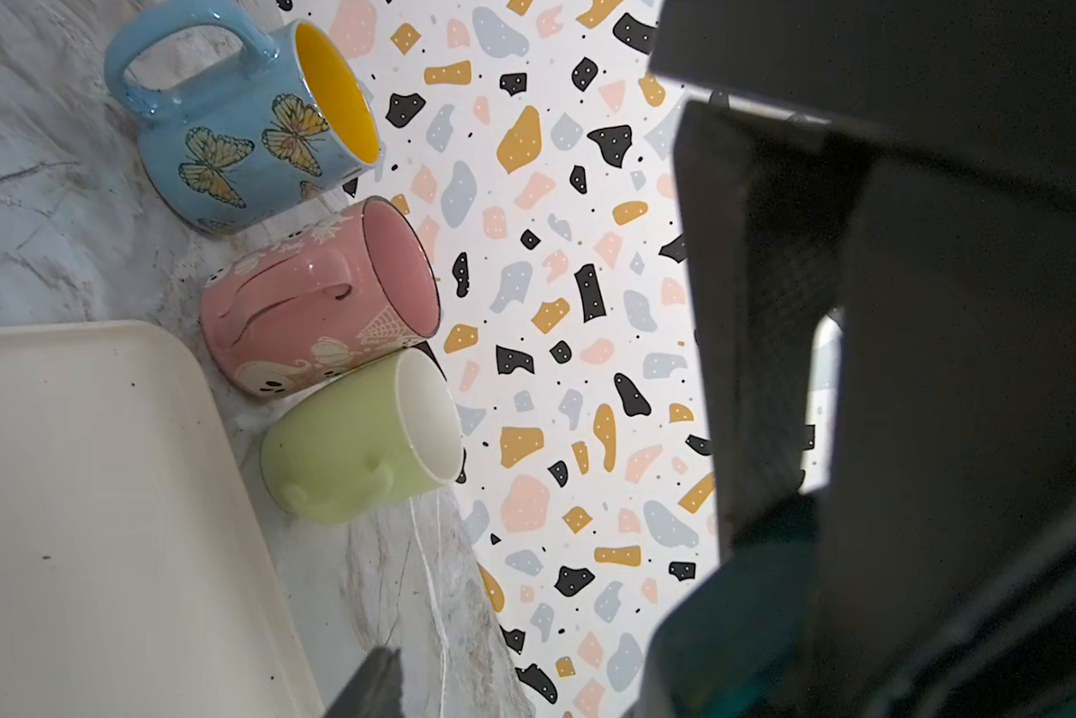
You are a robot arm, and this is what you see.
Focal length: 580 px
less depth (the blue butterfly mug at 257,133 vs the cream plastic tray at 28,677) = cream plastic tray
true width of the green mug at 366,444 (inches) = 2.9
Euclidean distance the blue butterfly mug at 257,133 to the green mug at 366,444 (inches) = 6.8
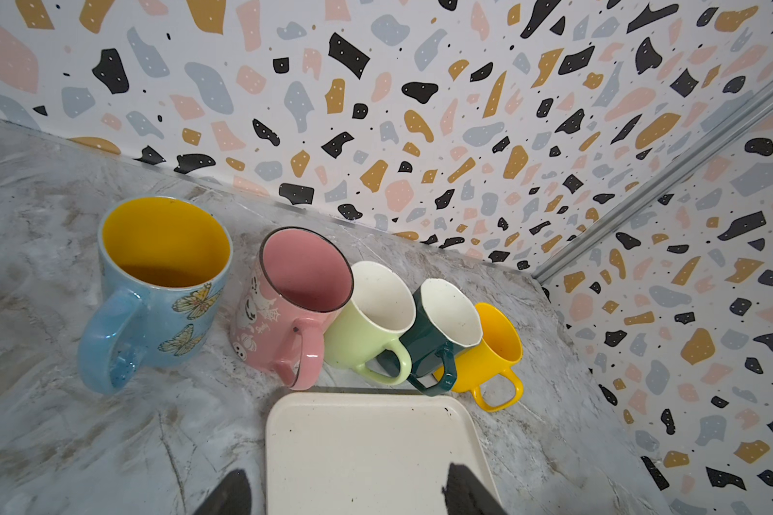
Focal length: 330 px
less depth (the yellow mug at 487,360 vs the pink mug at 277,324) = pink mug
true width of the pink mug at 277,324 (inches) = 2.8
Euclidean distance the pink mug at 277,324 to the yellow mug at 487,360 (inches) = 10.1
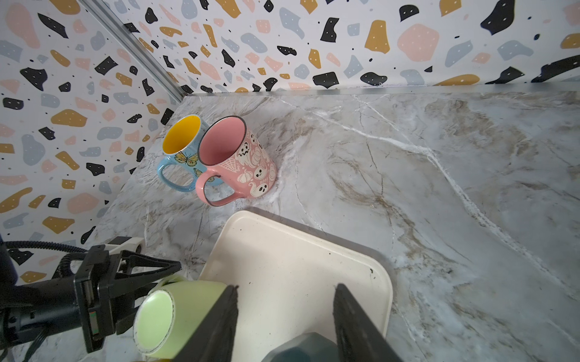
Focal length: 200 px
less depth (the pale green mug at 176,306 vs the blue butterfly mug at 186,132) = pale green mug
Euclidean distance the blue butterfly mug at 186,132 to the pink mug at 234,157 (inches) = 6.8
